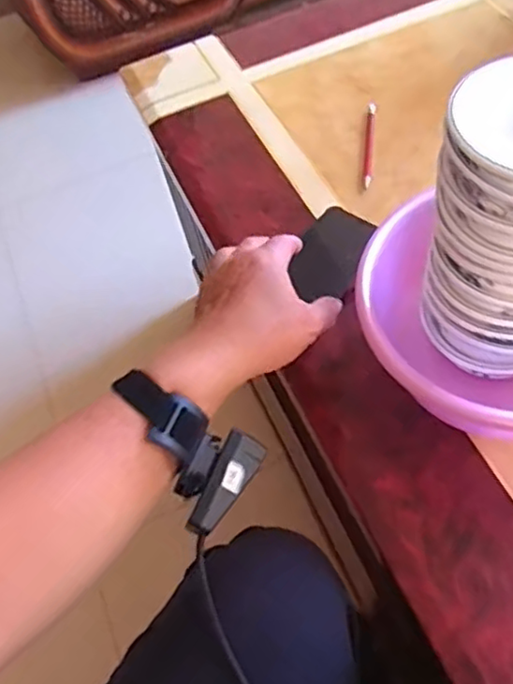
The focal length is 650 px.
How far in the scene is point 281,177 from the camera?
2.259 ft

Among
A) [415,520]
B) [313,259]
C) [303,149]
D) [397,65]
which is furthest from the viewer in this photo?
[397,65]

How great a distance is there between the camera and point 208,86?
80.1 centimetres

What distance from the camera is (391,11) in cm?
87.8

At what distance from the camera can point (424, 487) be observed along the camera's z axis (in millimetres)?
459

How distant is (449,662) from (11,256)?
135.0 cm

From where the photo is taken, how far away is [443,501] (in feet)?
1.475

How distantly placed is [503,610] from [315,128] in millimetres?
525

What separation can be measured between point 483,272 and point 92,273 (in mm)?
1259

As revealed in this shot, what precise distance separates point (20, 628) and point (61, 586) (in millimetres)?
29

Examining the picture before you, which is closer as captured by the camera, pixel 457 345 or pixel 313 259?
pixel 457 345

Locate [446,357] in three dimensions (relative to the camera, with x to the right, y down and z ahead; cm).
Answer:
(14.7, 1.2, 49.1)

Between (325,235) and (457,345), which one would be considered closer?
(457,345)

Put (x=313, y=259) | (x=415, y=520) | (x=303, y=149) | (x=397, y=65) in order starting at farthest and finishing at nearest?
(x=397, y=65)
(x=303, y=149)
(x=313, y=259)
(x=415, y=520)

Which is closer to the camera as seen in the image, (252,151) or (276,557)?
(276,557)

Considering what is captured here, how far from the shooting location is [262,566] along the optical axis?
0.449 meters

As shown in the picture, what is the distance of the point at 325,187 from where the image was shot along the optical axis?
672mm

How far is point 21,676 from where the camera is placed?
0.454m

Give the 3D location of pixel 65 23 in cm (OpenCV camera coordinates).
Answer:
(-45.8, -76.8, 163.1)

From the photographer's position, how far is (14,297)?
1529 millimetres

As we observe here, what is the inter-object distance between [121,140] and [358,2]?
2.458ft

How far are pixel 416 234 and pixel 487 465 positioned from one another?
18.5 centimetres

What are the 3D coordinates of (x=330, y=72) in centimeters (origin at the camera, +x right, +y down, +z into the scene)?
(9.0, -31.9, 77.9)
